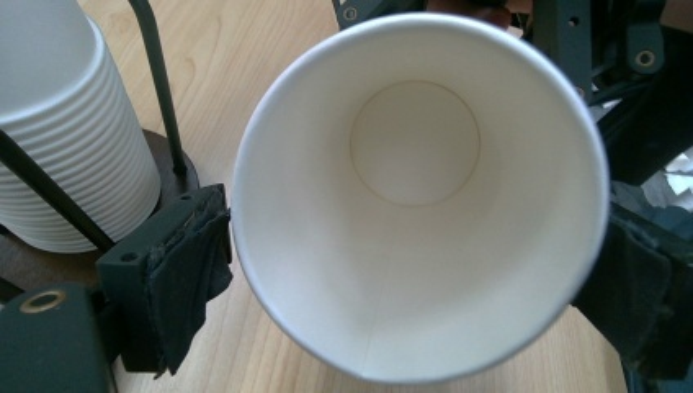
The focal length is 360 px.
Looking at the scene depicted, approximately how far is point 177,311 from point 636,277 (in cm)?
8.9

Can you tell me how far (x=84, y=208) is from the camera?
158 mm

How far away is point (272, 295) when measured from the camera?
0.245 ft

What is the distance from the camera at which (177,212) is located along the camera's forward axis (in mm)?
78

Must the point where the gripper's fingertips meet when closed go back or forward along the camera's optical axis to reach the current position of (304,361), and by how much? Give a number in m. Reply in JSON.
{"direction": "forward", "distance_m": 0.077}

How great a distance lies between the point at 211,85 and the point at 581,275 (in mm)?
284

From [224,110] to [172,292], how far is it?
0.227m

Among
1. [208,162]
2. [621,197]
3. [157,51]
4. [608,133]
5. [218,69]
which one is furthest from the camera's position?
[608,133]

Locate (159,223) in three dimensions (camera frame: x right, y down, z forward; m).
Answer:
(-0.039, 0.006, 0.074)

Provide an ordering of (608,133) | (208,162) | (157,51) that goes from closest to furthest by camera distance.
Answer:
(157,51) < (208,162) < (608,133)

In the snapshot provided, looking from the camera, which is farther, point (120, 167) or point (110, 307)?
point (120, 167)

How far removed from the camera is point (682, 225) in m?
0.290

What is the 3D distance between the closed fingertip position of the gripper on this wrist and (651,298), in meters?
0.067

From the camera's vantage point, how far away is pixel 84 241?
176 millimetres

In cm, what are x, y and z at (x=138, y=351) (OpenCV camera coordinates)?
(-3.9, 2.9, 6.6)

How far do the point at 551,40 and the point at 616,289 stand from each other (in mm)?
66

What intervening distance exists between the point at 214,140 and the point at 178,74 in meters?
0.074

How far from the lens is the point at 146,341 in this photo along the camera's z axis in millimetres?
65

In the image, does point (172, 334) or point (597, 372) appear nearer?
point (172, 334)

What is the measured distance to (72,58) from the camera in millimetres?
123

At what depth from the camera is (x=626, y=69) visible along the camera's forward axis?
110 mm

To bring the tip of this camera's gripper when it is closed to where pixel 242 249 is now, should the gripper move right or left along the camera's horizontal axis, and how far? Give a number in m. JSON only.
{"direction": "left", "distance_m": 0.032}

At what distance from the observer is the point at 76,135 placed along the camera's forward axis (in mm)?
133

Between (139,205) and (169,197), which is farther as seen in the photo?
(169,197)

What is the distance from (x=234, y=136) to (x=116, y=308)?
21.2 centimetres

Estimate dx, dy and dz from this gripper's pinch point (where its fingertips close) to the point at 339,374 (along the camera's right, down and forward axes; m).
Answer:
(-0.014, 0.089, 0.077)

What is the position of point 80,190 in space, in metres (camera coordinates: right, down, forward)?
(-0.113, -0.002, 0.150)
